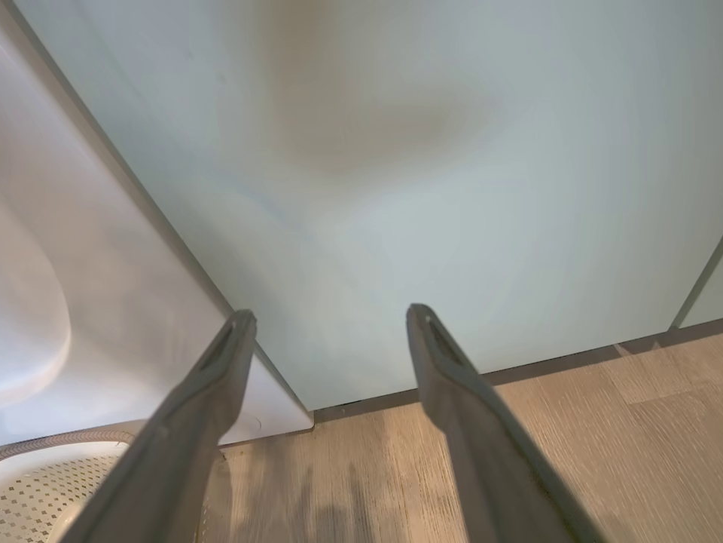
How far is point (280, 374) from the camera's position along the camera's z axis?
38.9 centimetres

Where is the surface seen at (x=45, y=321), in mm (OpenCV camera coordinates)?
(-280, 45, 298)

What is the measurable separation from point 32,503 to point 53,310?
1.244 ft

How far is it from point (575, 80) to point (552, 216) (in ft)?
0.322

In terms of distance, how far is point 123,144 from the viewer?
19.0cm

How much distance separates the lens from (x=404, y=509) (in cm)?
42.6

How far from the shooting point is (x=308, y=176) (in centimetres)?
22.4

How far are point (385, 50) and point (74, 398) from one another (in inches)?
17.24

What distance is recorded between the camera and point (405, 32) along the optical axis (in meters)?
0.180

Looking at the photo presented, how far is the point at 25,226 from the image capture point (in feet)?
0.698

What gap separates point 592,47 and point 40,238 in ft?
1.144

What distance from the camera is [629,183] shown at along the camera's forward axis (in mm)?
271

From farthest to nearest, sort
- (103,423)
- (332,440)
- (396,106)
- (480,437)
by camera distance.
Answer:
(332,440) > (103,423) > (396,106) > (480,437)

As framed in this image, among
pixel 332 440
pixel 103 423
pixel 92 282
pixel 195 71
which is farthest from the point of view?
pixel 332 440

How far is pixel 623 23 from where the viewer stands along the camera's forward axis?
0.194 meters

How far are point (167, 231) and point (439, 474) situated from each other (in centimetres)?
40.8

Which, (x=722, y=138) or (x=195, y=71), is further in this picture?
(x=722, y=138)

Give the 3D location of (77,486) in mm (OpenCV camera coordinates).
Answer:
(-401, 306, 475)

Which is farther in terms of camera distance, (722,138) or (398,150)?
(722,138)

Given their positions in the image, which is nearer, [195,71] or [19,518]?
[195,71]

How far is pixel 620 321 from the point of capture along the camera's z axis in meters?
0.400

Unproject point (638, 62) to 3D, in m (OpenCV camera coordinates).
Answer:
(0.154, -0.117, 0.211)

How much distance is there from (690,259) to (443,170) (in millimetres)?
269
